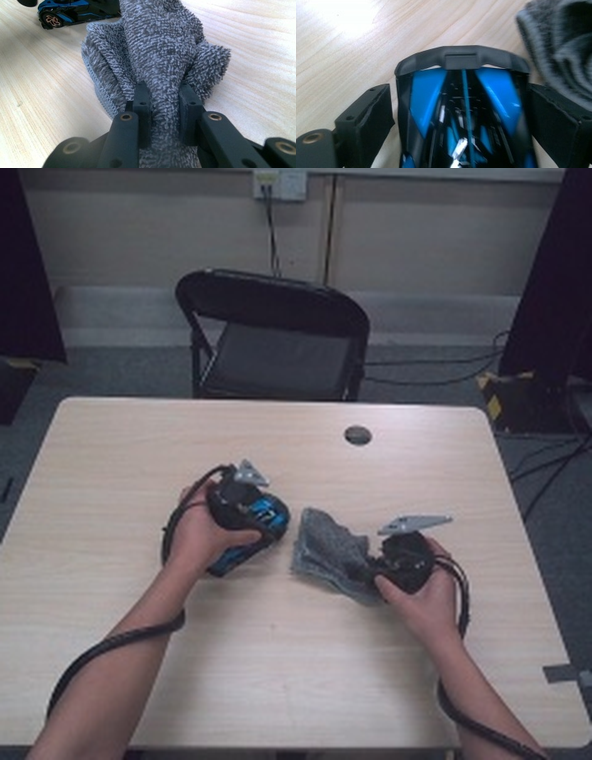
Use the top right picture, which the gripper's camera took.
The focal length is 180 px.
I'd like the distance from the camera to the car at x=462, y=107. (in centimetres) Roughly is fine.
8
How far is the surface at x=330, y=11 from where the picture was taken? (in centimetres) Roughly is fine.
15
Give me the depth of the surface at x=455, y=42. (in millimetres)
141
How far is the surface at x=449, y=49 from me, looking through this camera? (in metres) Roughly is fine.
0.08
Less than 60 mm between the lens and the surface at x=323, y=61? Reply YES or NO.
NO.
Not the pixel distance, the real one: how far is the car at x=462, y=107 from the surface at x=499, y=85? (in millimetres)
19
